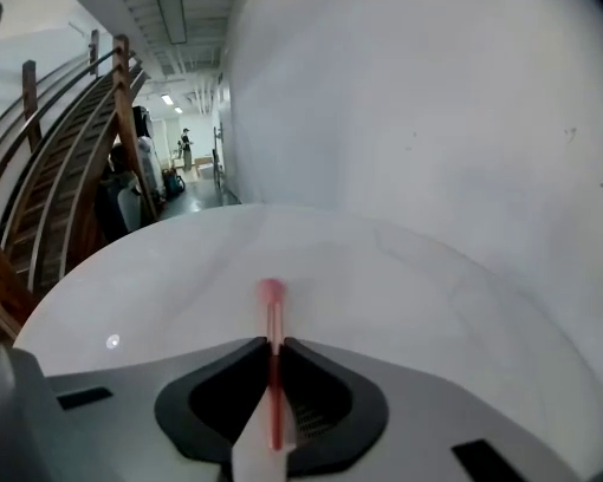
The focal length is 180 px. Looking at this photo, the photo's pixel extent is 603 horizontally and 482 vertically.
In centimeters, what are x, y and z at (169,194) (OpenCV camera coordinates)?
(-241.2, -91.9, 276.3)

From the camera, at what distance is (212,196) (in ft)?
9.406

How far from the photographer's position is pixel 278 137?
83.2cm

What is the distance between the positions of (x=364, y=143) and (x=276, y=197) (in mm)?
712

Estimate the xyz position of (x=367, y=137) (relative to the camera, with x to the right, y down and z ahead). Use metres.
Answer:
(0.154, -0.238, 0.379)

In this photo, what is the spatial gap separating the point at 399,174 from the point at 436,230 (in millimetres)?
131

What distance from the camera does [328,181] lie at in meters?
0.555

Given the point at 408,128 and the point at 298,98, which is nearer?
the point at 408,128

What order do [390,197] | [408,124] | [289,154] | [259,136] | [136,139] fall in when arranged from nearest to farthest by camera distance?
1. [408,124]
2. [390,197]
3. [289,154]
4. [259,136]
5. [136,139]

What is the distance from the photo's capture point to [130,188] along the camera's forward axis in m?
1.301

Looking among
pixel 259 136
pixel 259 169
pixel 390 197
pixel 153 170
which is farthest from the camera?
pixel 153 170

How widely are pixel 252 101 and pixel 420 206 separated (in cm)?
132.3

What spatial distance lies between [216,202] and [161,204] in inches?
36.24

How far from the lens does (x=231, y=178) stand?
266.1 centimetres

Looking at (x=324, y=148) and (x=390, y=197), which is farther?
(x=324, y=148)

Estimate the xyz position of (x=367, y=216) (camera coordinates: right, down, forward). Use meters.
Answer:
(0.162, -0.061, 0.435)

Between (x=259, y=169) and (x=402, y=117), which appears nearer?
(x=402, y=117)

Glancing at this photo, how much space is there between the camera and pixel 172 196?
2.776 meters

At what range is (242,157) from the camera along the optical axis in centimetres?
166.8

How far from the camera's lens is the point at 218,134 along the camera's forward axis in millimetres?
2765

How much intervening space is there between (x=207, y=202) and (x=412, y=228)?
2.900 metres

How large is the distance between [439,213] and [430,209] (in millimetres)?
17

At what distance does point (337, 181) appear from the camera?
51.3 centimetres
